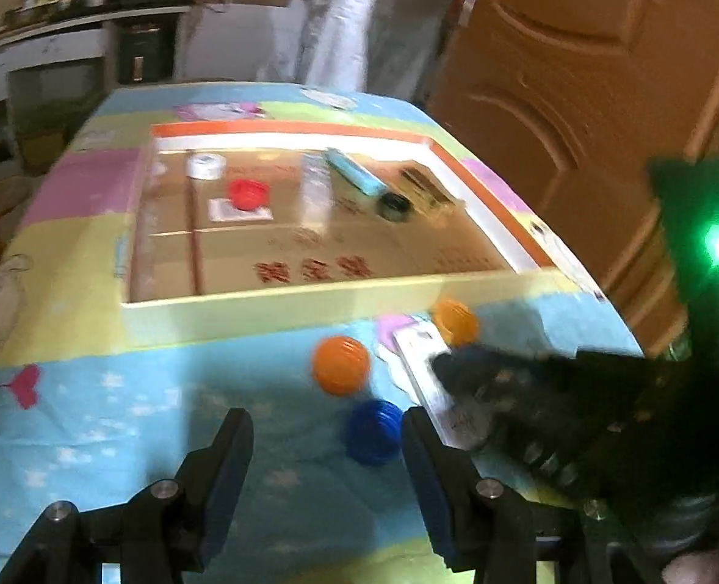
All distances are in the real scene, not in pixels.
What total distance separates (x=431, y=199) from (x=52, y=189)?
1.102 ft

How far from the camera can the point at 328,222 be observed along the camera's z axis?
275 millimetres

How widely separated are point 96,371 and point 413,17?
1652 millimetres

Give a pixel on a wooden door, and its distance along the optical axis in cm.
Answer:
(609, 76), 49.2 cm

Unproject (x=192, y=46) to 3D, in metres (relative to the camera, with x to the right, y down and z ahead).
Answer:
(-0.810, -1.275, 1.473)

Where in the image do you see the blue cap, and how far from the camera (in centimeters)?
(374, 430), 16.5 centimeters

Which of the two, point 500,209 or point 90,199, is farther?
point 500,209

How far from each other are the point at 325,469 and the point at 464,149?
0.508 metres

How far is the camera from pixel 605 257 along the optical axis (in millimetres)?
570

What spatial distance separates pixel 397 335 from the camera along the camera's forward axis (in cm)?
20.8

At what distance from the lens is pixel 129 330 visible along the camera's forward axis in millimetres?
155

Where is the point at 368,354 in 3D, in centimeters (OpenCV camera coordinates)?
(0.5, 3.3, 19.5)

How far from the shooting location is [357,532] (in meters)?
0.135

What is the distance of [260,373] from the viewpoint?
17.8cm

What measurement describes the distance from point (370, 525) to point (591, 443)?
0.320 ft

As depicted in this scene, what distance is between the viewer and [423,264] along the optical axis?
273 mm

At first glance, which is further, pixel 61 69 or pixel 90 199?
pixel 61 69

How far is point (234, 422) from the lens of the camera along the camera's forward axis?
102 mm

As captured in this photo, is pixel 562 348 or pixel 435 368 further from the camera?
pixel 562 348
